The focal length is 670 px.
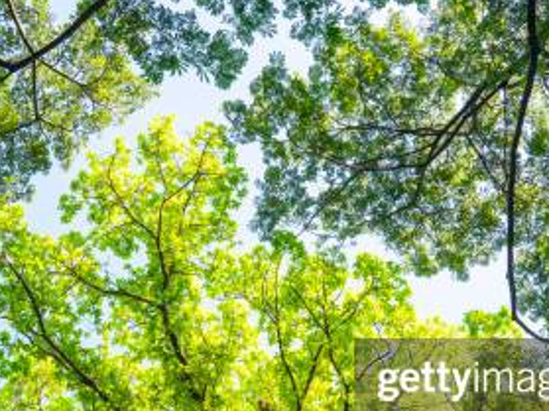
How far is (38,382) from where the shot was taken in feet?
29.8

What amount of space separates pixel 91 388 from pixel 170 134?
354 cm

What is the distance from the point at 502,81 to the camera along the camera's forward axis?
6.73 metres

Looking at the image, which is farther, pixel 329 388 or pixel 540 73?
pixel 329 388

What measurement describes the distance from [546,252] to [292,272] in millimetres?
3148

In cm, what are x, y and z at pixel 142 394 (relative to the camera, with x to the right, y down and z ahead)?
(-179, 256, 877)

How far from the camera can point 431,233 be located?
8667 millimetres

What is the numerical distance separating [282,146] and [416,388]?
4044 millimetres

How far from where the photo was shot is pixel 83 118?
905 centimetres

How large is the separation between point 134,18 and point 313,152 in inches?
104

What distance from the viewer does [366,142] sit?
8121 millimetres

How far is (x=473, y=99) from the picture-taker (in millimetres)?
6299

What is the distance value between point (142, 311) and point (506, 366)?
533cm

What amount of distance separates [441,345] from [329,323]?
2217 millimetres

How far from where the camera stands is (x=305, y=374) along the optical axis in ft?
29.9

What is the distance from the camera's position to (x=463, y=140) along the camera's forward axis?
8478 millimetres

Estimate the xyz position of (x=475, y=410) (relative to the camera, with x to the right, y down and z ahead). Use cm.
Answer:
(294, 302, 971)

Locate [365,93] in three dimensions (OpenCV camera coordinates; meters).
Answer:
(1.05, -1.30, 8.03)

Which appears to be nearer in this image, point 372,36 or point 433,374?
point 372,36

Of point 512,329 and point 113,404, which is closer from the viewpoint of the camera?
point 113,404

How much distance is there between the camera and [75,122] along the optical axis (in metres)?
9.02
